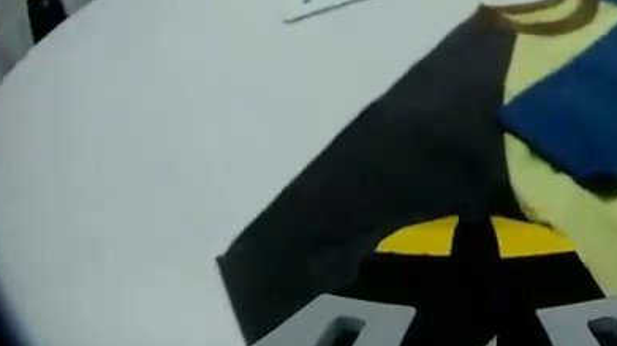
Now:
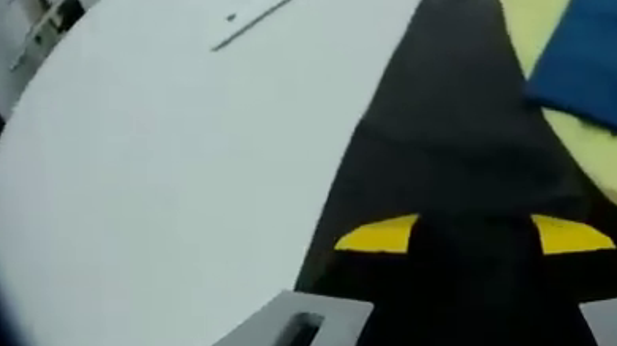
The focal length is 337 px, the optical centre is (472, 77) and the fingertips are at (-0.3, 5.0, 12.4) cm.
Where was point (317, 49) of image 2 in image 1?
[362, 45]
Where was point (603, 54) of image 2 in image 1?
[578, 105]
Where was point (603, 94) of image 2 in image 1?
[561, 135]
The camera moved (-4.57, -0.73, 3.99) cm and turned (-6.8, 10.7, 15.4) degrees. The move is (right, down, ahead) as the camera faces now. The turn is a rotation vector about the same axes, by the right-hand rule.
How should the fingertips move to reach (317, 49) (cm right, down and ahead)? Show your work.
Same point in image 1: (362, 45)
Lens distortion: too large to triangulate
Depth by eye ~ 20.0 cm
Right of the camera ~ -10.0 cm
Down from the camera ~ -1.8 cm
From the fingertips = (right, down, depth) - fingertips = (-10.0, -1.8, 20.0) - (-0.3, 5.0, 12.4) = (-9.7, -6.8, 7.6) cm
Would closing now pinch that exact spot? no
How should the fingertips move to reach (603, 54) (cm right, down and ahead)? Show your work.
Same point in image 1: (578, 105)
Lens distortion: small
Corrected for the turn = (578, 105) rotated by (6.8, -10.7, -15.4) degrees = (511, 45)
Parallax in x = 511 - 603 = -92 px
Pixels from centre = 511 - 472 = 39 px
Depth = (focal length * move right - pixels from centre * move ahead) / parallax = (337 * (-4.57) - 39 * 3.99) / (-92) = (-1540.09 - 155.61) / (-92) = -1695.7 / (-92) = 18.4 cm
Right of the camera ~ 7.6 cm
Down from the camera ~ -1.3 cm
From the fingertips = (right, down, depth) - fingertips = (7.6, -1.3, 18.4) - (-0.3, 5.0, 12.4) = (7.9, -6.3, 6.0) cm
Would closing now pinch that exact spot? no
